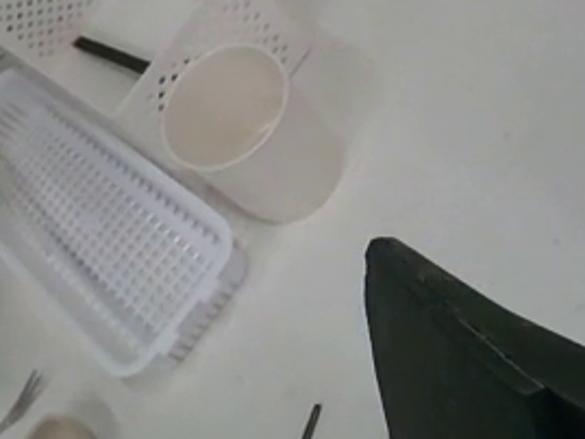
What is the distance between the camera and the point at <479, 327>? No need to be exact.
10 cm, roughly.
Taking depth into account, what's the distance between the point at <473, 7> and the point at <577, 405>? No need to be exact.
My estimate is 45 cm.
Calculate the distance from the point at <431, 422> to the point at <98, 51>. No need to be exact.
I'd say 55 cm.
camera to the point at <431, 422> distance pls
No need to be exact.
Its depth is about 11 cm.
Depth of the point at <473, 7> from the viewer? No need to be exact.
Approximately 51 cm.
Judging from the image, how far is the point at <479, 327> from the point at <285, 435>? No need to be exact.
36 cm or so.
Check whether the point at <577, 405> lies at a greater depth than the point at <98, 51>.
nope
